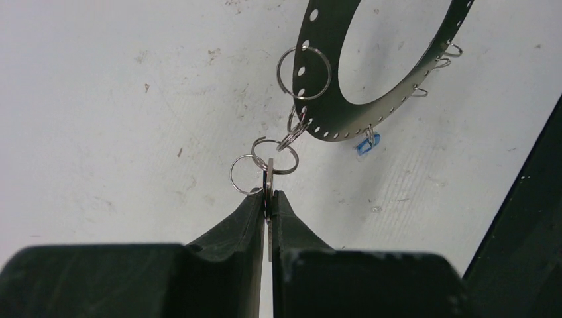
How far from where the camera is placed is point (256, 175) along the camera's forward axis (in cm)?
33.6

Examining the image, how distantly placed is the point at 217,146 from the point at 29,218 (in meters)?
0.31

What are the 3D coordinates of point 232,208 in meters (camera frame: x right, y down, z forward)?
(-0.056, 0.055, 0.344)

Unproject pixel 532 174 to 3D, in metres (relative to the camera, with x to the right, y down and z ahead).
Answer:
(0.250, 0.012, 0.279)

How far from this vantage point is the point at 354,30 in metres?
0.30

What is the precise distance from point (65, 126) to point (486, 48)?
0.51 metres

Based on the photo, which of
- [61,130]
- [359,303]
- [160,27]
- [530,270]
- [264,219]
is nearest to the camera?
[359,303]

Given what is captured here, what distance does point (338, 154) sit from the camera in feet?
1.04

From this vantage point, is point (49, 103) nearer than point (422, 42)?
No

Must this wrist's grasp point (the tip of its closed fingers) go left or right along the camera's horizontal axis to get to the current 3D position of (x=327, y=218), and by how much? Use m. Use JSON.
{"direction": "right", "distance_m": 0.059}

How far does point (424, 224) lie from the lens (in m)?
0.30

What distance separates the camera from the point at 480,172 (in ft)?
0.95

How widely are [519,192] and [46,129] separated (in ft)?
1.90

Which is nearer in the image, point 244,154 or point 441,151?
point 441,151

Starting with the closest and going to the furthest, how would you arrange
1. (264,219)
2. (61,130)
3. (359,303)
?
(359,303) < (264,219) < (61,130)

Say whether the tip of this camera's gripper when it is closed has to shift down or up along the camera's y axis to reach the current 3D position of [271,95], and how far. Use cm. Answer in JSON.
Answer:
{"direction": "up", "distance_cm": 9.4}

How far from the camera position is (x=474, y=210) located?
0.29 m

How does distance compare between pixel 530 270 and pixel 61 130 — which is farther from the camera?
pixel 61 130

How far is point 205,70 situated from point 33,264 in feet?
1.11

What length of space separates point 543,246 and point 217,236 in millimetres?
346

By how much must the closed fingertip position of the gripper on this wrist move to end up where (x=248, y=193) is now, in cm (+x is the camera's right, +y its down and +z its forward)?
(-3.2, 1.9, 19.0)

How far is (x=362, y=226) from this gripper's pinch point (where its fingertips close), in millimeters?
199

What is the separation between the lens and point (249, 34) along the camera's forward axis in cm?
32.8

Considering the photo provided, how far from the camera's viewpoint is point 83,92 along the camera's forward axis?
377 millimetres

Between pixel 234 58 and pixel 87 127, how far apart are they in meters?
0.22

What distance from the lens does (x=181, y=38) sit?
1.132 feet

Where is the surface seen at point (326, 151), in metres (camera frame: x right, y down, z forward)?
(0.052, -0.012, 0.318)
